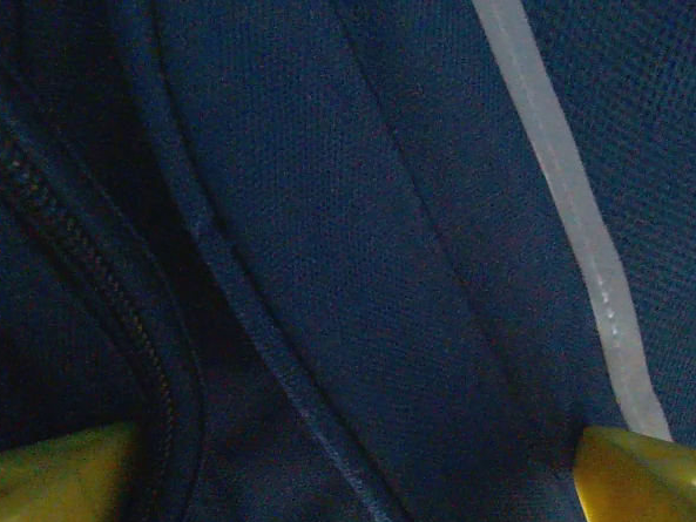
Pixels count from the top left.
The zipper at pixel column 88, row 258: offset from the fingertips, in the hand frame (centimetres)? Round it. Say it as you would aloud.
Four centimetres left, four centimetres up, zero centimetres back.

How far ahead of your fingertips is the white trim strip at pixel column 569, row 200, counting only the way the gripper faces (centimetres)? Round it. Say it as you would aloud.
Two centimetres.

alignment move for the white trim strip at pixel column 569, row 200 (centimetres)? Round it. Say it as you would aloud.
Four centimetres right, five centimetres up.

